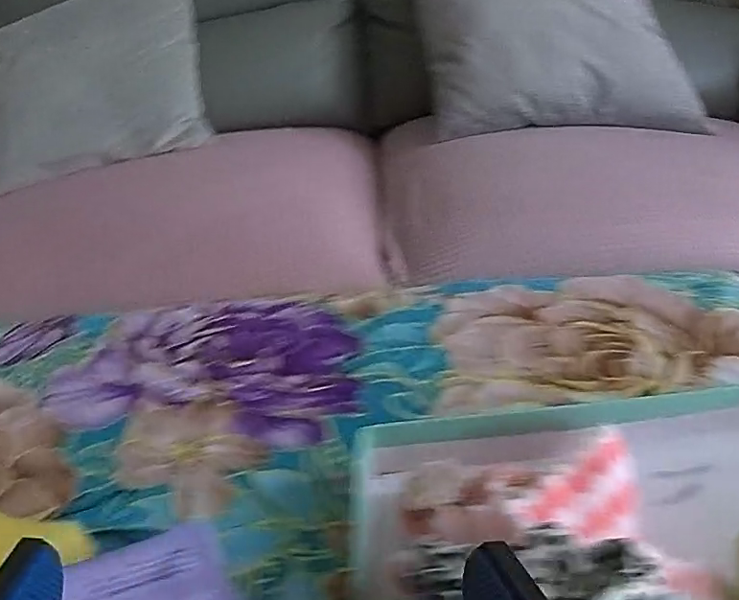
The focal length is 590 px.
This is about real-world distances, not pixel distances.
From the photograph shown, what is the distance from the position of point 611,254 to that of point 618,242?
21mm

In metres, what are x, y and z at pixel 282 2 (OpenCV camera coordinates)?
(-0.128, -0.527, 0.936)

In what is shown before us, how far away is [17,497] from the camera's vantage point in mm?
262

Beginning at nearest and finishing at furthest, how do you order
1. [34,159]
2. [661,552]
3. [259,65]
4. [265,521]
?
[661,552] → [265,521] → [34,159] → [259,65]

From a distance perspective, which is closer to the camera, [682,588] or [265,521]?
[682,588]

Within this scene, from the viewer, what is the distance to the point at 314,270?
48.8 cm

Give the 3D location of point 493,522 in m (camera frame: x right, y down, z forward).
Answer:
(0.046, 0.076, 0.195)

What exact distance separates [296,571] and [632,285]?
1.033 feet

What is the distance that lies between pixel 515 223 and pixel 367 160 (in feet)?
1.199

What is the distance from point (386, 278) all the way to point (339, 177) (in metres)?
0.230

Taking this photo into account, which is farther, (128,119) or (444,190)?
(128,119)

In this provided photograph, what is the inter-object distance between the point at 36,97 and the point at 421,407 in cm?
82.0

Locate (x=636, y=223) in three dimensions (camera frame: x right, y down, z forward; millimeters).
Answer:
(248, -75, 502)

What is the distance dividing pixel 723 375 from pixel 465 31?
60.7cm

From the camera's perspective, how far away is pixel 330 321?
389 millimetres

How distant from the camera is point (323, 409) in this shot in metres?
0.312

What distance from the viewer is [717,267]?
1.434 ft

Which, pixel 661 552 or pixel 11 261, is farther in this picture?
pixel 11 261

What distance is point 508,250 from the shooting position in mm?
488

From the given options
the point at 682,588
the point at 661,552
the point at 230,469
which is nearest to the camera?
the point at 682,588

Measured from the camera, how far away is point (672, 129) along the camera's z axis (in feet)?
2.391

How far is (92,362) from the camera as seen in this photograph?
0.367m

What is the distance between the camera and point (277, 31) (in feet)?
3.003
